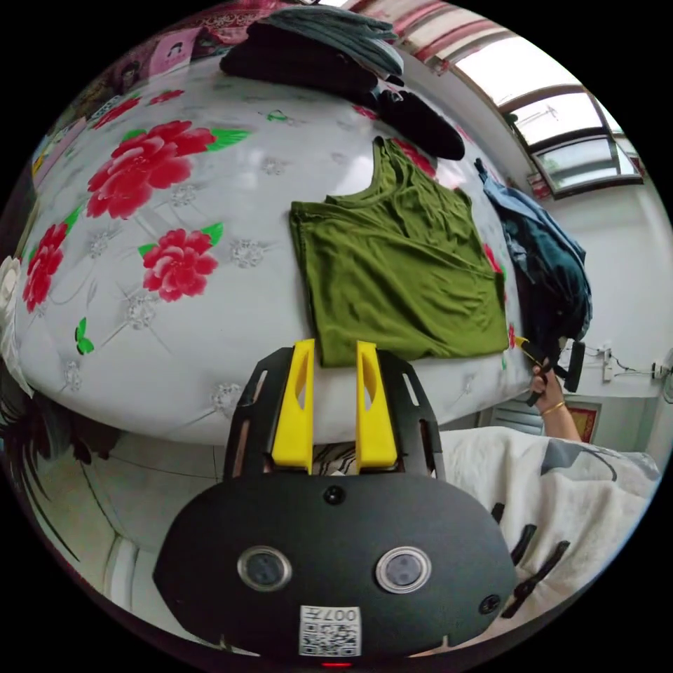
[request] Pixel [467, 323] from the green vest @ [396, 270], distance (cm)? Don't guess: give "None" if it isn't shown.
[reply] 19.0 centimeters
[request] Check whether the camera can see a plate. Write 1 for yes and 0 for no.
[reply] 0
